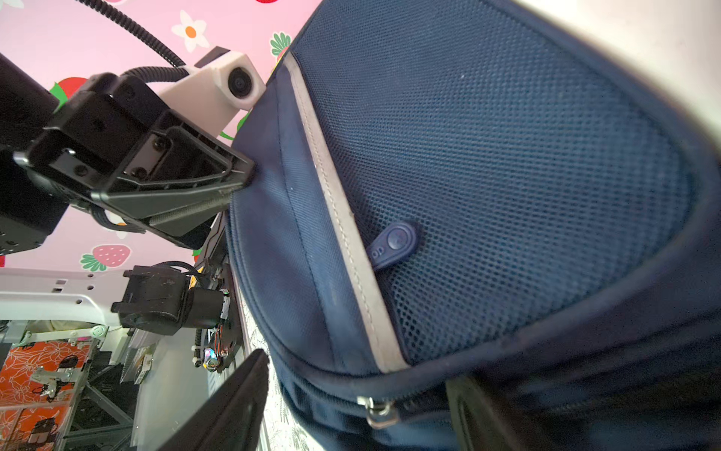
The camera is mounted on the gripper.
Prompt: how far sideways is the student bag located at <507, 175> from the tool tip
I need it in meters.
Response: Approximately 0.047 m to the right.

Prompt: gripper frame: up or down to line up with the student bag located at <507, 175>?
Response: It's up.

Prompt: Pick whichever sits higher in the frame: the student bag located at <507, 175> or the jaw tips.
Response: The student bag located at <507, 175> is higher in the frame.

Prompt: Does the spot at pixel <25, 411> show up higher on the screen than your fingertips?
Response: No.

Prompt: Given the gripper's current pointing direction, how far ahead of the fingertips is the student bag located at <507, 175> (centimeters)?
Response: 1.2 cm ahead.

